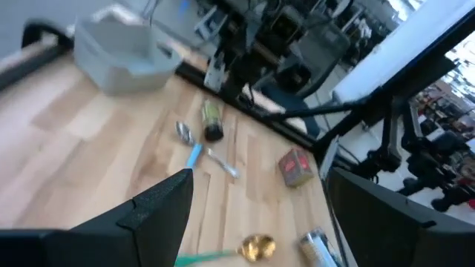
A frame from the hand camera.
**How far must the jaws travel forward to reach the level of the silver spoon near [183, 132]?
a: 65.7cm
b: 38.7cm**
b

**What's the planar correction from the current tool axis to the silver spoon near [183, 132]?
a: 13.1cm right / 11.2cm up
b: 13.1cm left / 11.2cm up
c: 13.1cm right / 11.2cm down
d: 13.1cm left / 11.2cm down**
d

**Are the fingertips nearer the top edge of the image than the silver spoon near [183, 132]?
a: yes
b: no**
b

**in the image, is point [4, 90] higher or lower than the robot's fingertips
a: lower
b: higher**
b

